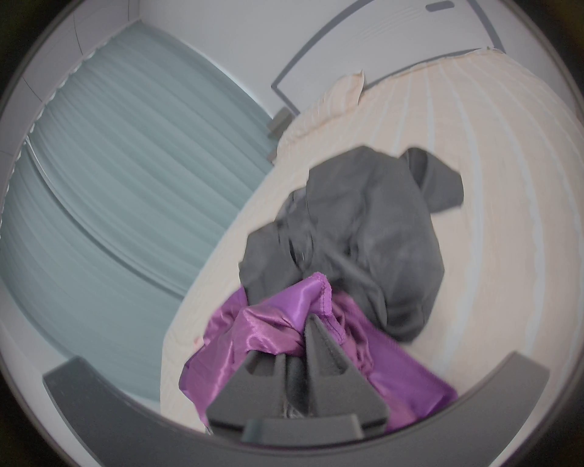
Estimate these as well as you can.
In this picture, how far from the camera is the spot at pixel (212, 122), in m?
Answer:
about 1.067 m
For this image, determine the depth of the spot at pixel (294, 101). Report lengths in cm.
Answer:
about 101.7 cm
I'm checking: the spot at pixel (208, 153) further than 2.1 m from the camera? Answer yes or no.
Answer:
no
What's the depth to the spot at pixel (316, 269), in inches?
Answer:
about 5.4 in
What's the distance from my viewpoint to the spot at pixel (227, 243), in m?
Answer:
about 0.716 m
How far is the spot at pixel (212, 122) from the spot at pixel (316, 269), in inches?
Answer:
about 59.4 in
